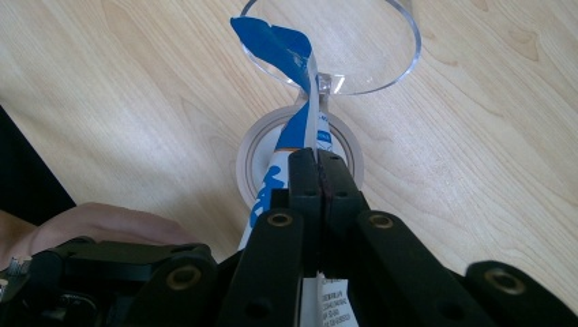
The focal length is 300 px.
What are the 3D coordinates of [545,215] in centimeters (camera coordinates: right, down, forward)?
(23.7, 4.9, 27.1)

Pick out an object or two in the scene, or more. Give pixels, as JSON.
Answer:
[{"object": "pale ring", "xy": [348, 146]}]

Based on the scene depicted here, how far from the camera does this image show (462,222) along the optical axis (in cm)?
27.1

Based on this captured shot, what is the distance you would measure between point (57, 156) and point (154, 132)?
0.10 metres

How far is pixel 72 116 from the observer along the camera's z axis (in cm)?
27.9

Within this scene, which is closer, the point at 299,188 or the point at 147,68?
the point at 299,188

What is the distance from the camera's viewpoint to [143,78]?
11.03 inches

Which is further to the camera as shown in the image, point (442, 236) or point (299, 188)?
point (442, 236)

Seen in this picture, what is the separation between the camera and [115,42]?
28.2 centimetres

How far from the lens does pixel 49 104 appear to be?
0.28 metres

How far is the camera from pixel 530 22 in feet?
0.92

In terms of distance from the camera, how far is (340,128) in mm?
183

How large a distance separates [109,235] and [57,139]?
172 millimetres

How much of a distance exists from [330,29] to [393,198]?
0.17 meters

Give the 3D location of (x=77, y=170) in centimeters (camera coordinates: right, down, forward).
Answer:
(-19.9, 0.7, 27.7)

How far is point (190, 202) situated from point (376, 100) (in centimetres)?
19.8

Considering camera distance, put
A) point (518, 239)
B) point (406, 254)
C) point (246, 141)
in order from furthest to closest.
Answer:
point (518, 239) > point (246, 141) > point (406, 254)

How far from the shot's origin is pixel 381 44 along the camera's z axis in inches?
11.03
